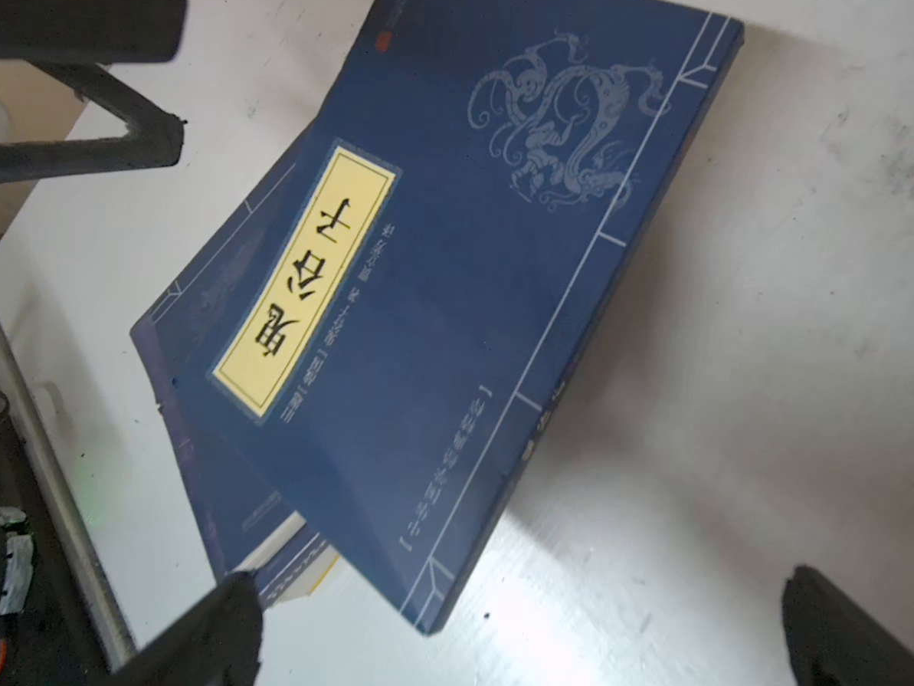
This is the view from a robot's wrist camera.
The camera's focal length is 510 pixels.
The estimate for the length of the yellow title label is 0.091 m.
